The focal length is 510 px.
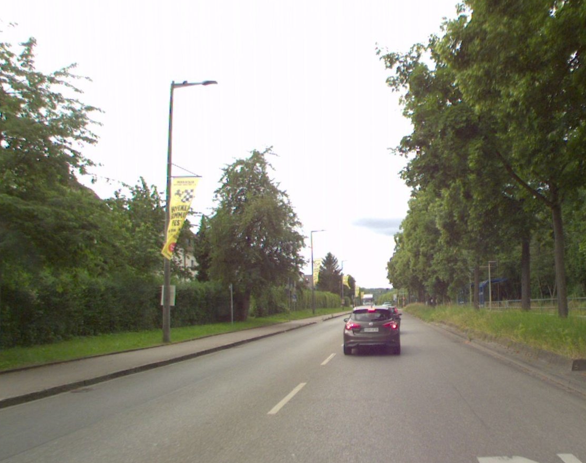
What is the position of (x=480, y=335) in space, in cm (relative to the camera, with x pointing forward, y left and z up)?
(1922, -758, -405)

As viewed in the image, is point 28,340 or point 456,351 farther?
point 28,340

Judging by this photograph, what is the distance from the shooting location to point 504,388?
8431mm

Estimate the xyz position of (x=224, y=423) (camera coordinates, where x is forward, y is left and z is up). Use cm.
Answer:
(689, 89, -258)

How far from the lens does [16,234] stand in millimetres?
13780

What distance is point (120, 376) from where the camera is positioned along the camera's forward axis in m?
13.1

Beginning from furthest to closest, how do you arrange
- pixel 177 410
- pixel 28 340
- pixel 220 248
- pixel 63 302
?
pixel 220 248, pixel 63 302, pixel 28 340, pixel 177 410

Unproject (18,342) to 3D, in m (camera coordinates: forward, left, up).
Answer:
(19.21, 9.26, -3.91)

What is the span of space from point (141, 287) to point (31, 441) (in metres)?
21.3

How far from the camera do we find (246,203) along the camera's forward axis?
1589 inches

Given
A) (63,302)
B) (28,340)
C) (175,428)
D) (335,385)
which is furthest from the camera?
(63,302)

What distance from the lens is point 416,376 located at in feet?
34.2

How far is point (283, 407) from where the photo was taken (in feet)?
25.3

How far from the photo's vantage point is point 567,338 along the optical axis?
9.98m

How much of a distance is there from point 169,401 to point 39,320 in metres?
12.9

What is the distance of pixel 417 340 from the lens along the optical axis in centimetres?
2073

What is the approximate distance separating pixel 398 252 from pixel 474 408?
72.9 meters

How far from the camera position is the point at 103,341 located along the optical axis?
21.2 meters

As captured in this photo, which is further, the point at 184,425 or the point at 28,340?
the point at 28,340

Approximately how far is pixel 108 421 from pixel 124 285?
1911cm

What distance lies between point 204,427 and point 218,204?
114 ft

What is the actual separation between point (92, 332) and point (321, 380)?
52.1 ft

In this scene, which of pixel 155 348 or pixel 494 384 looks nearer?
pixel 494 384
